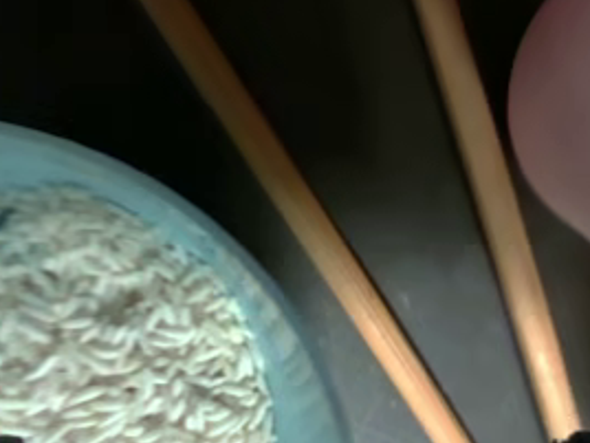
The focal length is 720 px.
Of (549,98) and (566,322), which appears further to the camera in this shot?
(566,322)

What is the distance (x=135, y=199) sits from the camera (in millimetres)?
133

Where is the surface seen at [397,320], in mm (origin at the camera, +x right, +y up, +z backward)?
(22, -21, -151)

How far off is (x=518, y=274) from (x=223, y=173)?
0.210 ft

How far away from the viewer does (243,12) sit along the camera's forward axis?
136mm

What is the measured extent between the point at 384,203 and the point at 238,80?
0.125 feet

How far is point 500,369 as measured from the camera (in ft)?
0.51

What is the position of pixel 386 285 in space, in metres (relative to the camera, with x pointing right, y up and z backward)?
(0.019, -0.013, -0.149)

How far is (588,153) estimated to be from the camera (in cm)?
10.4

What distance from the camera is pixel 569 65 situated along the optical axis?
4.39 inches

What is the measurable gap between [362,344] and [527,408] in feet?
0.13

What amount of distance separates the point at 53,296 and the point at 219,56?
5.6cm

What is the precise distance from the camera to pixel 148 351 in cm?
14.0

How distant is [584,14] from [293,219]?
64 mm

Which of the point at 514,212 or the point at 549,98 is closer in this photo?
the point at 549,98

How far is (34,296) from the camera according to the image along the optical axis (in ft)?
0.45

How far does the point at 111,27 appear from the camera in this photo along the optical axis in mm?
134

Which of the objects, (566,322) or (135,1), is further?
(566,322)

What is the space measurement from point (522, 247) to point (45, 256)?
0.313 feet

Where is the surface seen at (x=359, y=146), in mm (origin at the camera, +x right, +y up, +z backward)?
(13, 15, -143)

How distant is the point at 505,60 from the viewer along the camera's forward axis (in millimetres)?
143
